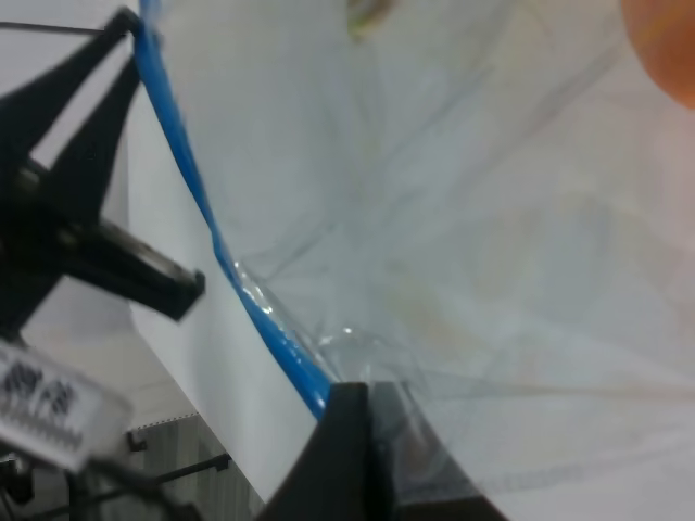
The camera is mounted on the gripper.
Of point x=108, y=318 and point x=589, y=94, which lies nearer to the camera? Point x=589, y=94
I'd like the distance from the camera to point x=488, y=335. 0.317 meters
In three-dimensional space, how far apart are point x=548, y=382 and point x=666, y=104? 0.125 meters
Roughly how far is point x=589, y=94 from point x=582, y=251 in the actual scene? 0.061 meters
